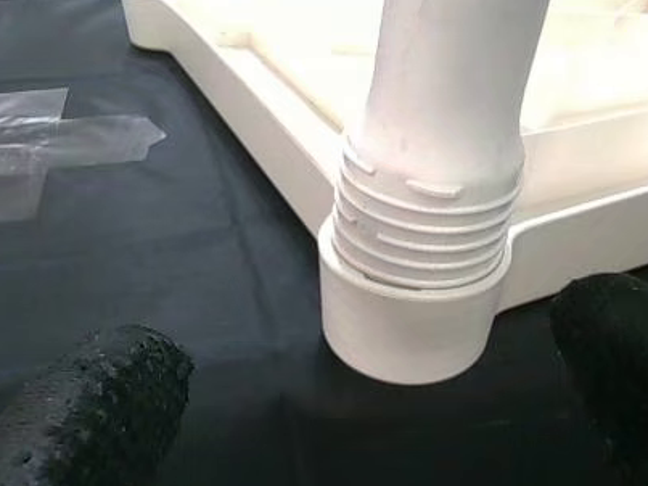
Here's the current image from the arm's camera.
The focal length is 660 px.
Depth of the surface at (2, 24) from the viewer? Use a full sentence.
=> The surface at (2, 24) sits 57.6 centimeters from the camera.
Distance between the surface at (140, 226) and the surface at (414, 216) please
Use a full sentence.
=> The surface at (140, 226) and the surface at (414, 216) sit about 17.9 centimeters from each other.
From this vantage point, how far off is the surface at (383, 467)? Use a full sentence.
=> Seen from the camera, the surface at (383, 467) lies at a depth of 23.9 centimeters.
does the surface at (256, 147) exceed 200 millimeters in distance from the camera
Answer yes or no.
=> Yes.
